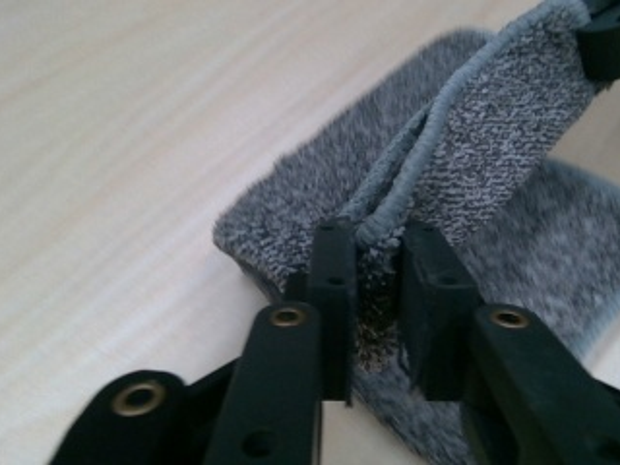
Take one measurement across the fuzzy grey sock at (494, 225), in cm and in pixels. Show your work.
Real size ≈ 13.4 cm
Edge pixels: (370, 93), (596, 334)
Size in the image = √((596 - 370)² + (334 - 93)²) = 330 px
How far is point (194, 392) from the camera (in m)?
0.062
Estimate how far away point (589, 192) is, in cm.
19.3
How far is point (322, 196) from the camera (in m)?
0.150
